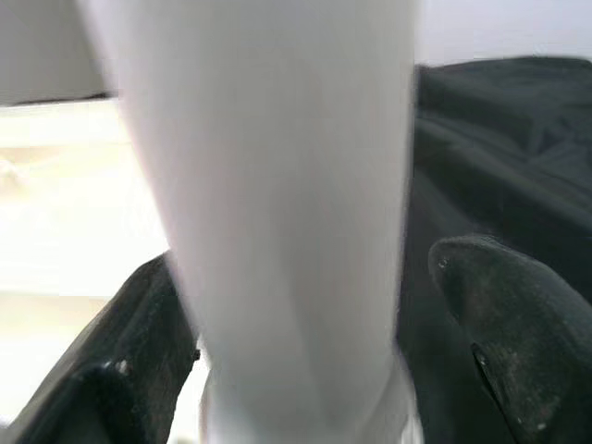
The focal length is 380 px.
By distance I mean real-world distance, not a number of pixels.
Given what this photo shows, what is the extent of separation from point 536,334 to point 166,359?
6.5 cm

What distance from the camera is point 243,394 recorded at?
0.070 m

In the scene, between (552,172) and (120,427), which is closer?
(120,427)

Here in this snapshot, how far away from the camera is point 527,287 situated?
6.6 cm

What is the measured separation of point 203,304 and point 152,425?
2.2 centimetres

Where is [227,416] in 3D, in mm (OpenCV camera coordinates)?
(-13, 40, 73)

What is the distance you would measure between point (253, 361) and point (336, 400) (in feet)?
0.057

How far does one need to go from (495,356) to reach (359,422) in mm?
29

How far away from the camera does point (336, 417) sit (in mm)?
69

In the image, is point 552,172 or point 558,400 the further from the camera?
point 552,172

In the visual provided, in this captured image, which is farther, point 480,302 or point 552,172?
point 552,172

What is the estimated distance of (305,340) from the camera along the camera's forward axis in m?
0.063

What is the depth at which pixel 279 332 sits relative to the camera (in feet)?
0.205

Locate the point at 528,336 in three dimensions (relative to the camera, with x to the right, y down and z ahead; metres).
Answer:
(0.040, 0.021, 0.064)

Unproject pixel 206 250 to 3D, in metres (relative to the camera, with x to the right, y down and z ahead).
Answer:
(-0.015, 0.006, 0.061)

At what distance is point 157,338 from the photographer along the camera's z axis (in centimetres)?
6.5

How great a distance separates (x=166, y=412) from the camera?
0.224 ft

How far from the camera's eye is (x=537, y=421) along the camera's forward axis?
6.2 centimetres

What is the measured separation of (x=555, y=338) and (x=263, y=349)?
0.155 feet

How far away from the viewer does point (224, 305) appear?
6.4cm
